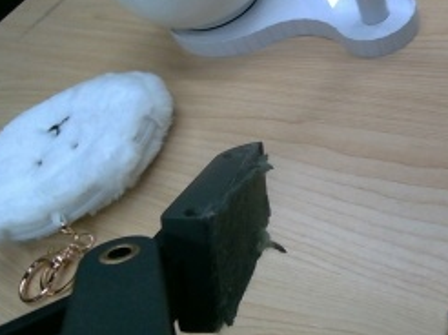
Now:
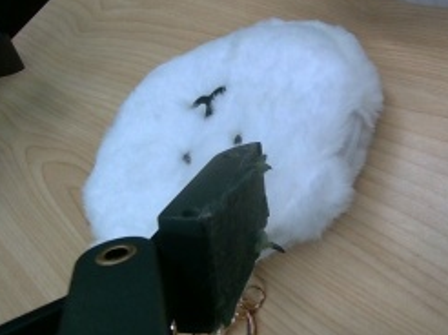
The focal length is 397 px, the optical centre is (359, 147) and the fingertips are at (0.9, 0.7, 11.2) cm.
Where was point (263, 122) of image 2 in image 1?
[90, 131]
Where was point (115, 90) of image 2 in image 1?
out of view
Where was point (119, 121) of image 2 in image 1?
out of view
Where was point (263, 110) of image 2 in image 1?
[91, 124]
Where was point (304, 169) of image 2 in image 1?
[108, 148]
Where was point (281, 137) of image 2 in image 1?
[98, 135]
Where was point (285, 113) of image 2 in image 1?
[103, 123]
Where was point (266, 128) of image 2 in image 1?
[92, 134]
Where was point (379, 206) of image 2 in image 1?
[170, 173]
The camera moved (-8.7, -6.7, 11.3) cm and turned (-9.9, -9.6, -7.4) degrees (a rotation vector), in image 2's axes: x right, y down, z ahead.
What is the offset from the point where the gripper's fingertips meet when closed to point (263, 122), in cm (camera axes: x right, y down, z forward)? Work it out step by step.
Same point in image 1: (90, 131)
Lens distortion: small
With the camera's turn undone = (90, 131) rotated by (9.9, 9.6, 7.4) degrees = (180, 37)
Shift in y = 37 - 122 = -85 px
Pixels from centre = 37 - 147 = -110 px
Depth = (focal length * move down - pixels from centre * move ahead) / shift = (397 * (-6.7) - (-110) * 11.3) / (-85) = (-2659.9 - (-1243)) / (-85) = -1416.9 / (-85) = 16.7 cm
Right of the camera = (x - centre x) * depth / focal length = (263 - 359) * 16.7 / 397 = -4.0 cm
Down from the camera = (y - centre y) * depth / focal length = (122 - 147) * 16.7 / 397 = -1.1 cm
From the fingertips = (right, down, depth) - fingertips = (-4.0, -1.1, 16.7) - (0.9, 0.7, 11.2) = (-4.9, -1.8, 5.5) cm
Between the fingers? no
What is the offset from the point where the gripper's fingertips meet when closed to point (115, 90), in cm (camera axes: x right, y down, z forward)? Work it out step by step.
Same point in image 1: out of view, so can't triangulate
Depth ~ 26.4 cm
Right of the camera ~ -16.4 cm
Down from the camera ~ -3.8 cm
From the fingertips = (right, down, depth) - fingertips = (-16.4, -3.8, 26.4) - (0.9, 0.7, 11.2) = (-17.3, -4.5, 15.2) cm
Between the fingers? no
